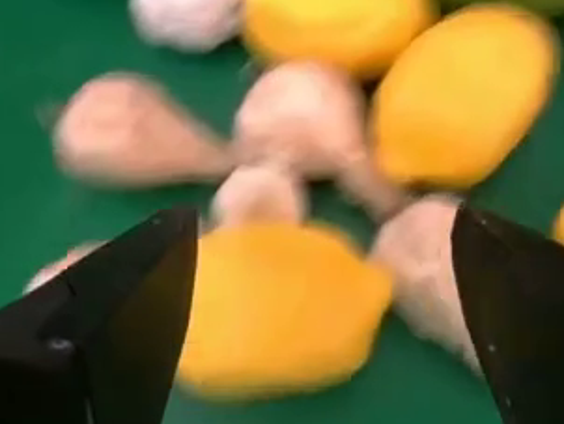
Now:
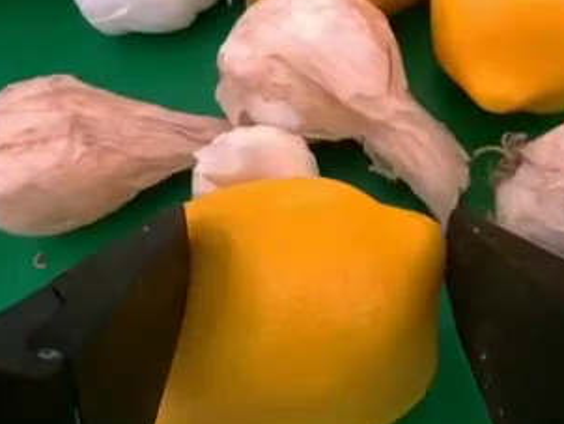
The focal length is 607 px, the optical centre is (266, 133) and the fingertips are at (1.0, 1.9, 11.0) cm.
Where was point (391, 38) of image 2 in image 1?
[356, 112]
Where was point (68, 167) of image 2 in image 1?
[127, 151]
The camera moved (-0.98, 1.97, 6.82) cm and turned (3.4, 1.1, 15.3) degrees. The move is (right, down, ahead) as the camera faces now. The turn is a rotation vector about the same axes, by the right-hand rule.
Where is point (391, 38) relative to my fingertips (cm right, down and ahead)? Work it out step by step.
In image 1: (356, 112)
Lens distortion: small
With the camera's turn undone = (356, 112) rotated by (-3.4, -1.1, -15.3) degrees = (340, 126)
Disparity in y = 126 − 38 = 88 px
Pixels from centre = 126 − 133 = -7 px
Depth = (focal length × move down − pixels from centre × move ahead) ÷ disparity = (607 × 1.97 − (-7) × 6.82) ÷ 88 = (1195.79 − (-47.74)) ÷ 88 = 1243.53 ÷ 88 = 14.1 cm
Right of the camera = (x − centre x) × depth ÷ focal length = (391 − 266) × 14.1 ÷ 607 = 2.9 cm
Down from the camera = (y − centre y) × depth ÷ focal length = (38 − 133) × 14.1 ÷ 607 = -2.2 cm
Offset = (right, down, depth) − fingertips = (2.9, -2.2, 14.1) − (1.0, 1.9, 11.0) = (1.9, -4.1, 3.1) cm
Between the fingers? no
